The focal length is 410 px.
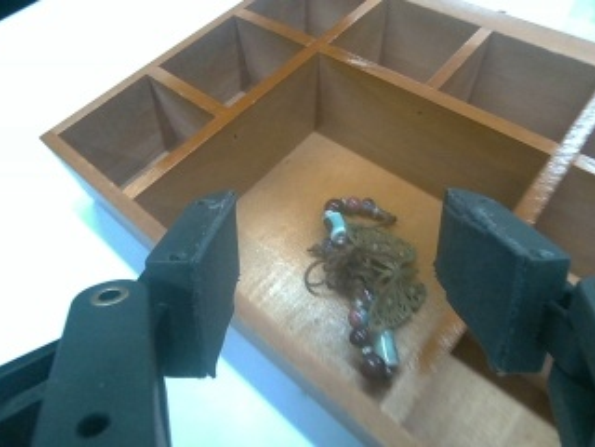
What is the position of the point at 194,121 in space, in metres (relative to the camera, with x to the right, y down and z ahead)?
(-0.052, -0.051, 0.206)

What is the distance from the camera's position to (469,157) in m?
0.181

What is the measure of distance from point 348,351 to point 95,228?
5.94 inches

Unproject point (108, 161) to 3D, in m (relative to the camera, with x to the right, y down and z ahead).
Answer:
(-0.100, -0.033, 0.218)

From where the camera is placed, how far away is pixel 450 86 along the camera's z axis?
0.631 ft

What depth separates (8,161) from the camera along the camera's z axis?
0.261m

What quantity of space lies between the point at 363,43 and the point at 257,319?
0.574 ft

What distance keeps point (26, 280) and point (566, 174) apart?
254 millimetres

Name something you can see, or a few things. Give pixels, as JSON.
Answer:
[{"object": "necklace", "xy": [369, 280]}]

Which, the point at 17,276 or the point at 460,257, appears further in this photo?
the point at 17,276

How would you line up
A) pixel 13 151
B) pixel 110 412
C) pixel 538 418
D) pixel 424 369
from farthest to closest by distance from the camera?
pixel 13 151 → pixel 538 418 → pixel 424 369 → pixel 110 412

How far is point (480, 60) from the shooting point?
20.8 centimetres

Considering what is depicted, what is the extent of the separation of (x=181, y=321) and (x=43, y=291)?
0.167 metres

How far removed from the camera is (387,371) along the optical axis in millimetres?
162

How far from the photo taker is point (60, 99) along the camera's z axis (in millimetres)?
291

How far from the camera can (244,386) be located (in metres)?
0.170

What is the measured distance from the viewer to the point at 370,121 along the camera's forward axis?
20.8cm

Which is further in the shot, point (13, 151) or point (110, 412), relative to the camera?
point (13, 151)
